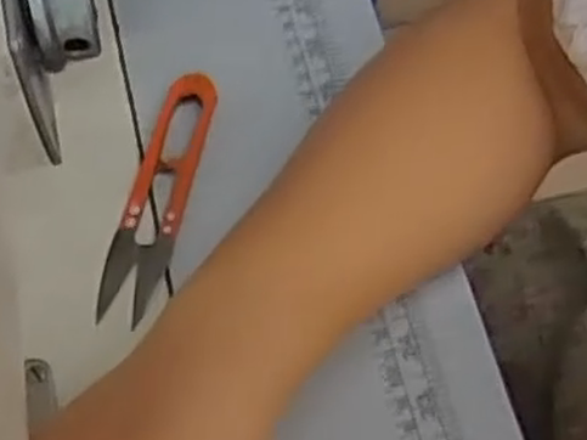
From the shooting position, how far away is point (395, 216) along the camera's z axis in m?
0.349

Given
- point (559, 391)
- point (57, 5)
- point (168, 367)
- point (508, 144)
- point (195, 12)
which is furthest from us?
point (559, 391)

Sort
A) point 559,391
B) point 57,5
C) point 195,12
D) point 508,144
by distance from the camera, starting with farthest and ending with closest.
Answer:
1. point 559,391
2. point 195,12
3. point 508,144
4. point 57,5

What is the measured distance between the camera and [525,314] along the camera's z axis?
58.9 cm

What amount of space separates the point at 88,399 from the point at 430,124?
0.165m

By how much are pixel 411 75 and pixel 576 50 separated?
0.067 m

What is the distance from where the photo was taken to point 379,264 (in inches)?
13.65

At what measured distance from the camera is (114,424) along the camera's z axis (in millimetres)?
320

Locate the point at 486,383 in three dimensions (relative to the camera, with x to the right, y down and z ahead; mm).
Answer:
(80, 68, 387)

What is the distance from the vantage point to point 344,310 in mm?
339

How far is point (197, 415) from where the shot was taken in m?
0.312

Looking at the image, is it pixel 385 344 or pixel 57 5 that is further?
pixel 385 344

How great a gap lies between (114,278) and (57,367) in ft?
0.140

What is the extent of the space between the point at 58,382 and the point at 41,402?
0.010 m

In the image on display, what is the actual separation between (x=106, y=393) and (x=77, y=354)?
6.1 cm

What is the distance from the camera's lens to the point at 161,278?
400 mm

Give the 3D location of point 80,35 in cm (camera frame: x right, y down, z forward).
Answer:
(-6.4, -5.5, 28.3)

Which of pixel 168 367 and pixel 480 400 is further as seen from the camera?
pixel 480 400

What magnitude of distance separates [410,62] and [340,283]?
0.107 metres

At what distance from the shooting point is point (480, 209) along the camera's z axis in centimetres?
36.7

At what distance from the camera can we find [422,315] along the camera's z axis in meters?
0.396

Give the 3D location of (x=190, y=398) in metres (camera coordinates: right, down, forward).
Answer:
(-0.034, 0.059, 0.314)

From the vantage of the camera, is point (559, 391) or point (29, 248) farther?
point (559, 391)
